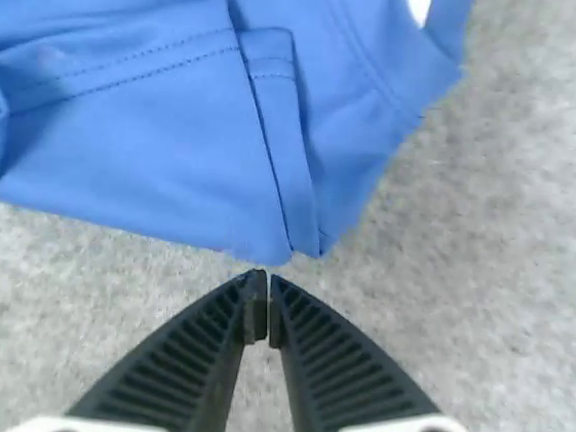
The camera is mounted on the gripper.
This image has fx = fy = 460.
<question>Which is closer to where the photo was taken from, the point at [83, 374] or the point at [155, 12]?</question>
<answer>The point at [155, 12]</answer>
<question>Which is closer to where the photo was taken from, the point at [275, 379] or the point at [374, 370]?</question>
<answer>The point at [374, 370]</answer>
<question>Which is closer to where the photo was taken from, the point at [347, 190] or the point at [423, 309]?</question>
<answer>The point at [347, 190]</answer>
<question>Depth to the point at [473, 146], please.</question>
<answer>~18.8 centimetres</answer>
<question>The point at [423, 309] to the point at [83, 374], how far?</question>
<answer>~13.8 centimetres</answer>
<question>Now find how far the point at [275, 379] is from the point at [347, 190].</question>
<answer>~8.6 centimetres</answer>
